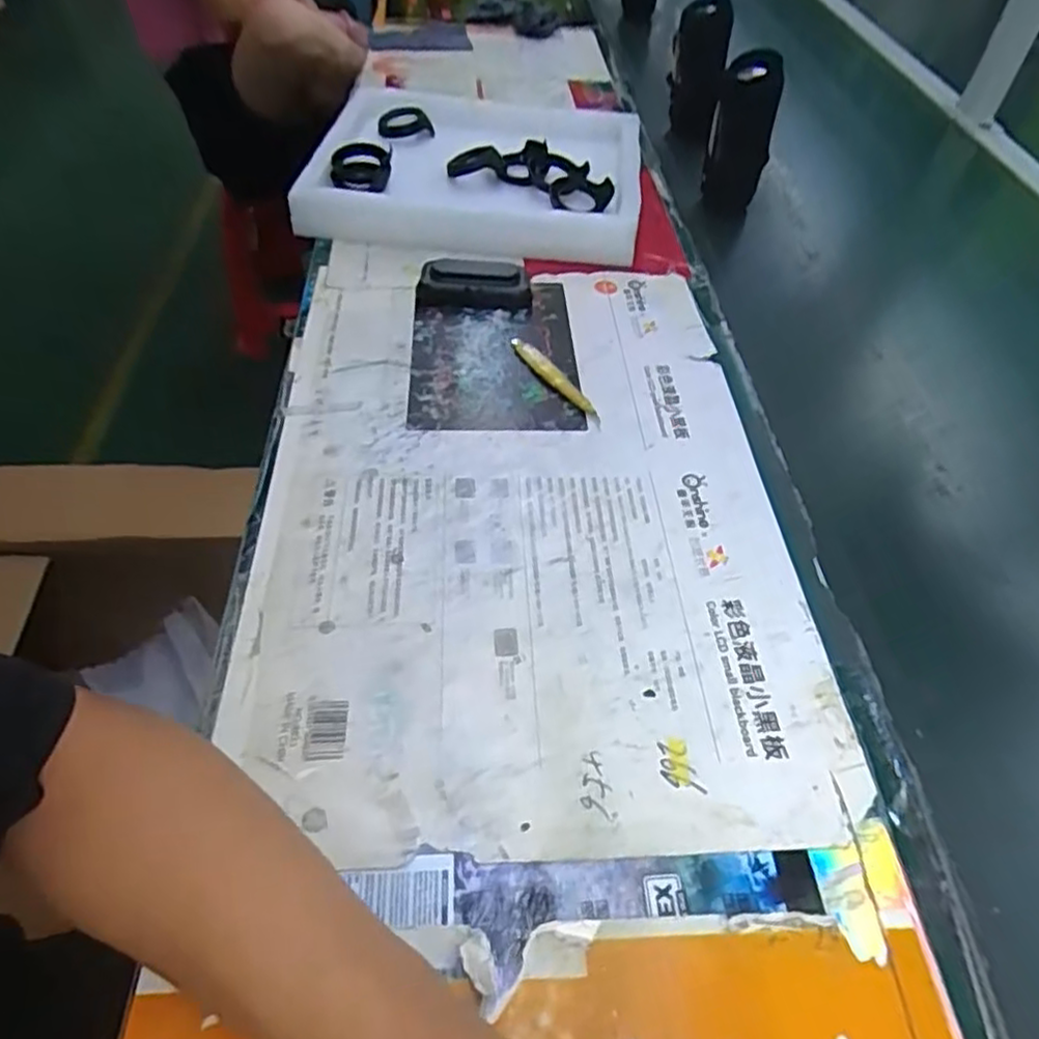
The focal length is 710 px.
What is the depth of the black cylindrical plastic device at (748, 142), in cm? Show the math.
Endpoints: (762, 48), (724, 215)
Real span ~ 19.7 cm
Apparent span = sqrt((762 - 724)**2 + (215 - 48)**2) = 171 px
Distance = focal length * real span / apparent span = 710 * 19.7 / 171 = 81.8 cm
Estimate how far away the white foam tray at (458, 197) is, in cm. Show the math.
Endpoints: (295, 180), (640, 214)
Real span ~ 39.5 cm
Apparent span = sqrt((640 - 295)**2 + (214 - 180)**2) = 347 px
Distance = focal length * real span / apparent span = 710 * 39.5 / 347 = 80.8 cm
